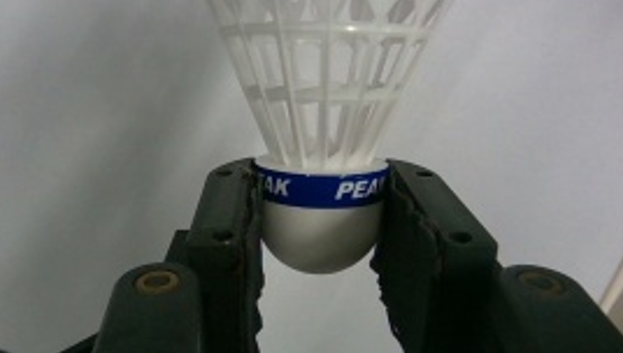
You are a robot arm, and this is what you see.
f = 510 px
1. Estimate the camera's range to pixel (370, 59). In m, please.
~0.078 m
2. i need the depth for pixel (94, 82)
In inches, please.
~6.7 in
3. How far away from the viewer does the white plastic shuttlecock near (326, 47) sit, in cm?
~7.6 cm
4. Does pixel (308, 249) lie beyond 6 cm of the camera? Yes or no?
yes
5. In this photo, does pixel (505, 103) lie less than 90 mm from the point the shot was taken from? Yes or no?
no
